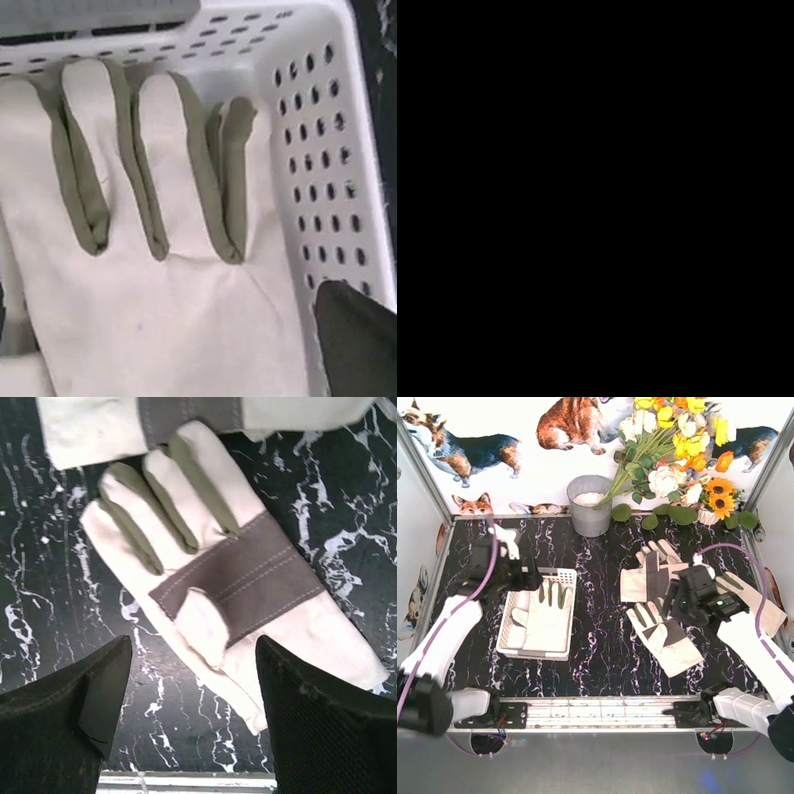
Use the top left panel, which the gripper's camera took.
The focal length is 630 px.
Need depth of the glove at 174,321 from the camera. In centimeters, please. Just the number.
30.2
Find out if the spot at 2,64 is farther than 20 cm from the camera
Yep.
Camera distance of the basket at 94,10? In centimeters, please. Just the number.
23.1
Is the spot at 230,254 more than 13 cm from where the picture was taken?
Yep.
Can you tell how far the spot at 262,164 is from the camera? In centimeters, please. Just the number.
31.4
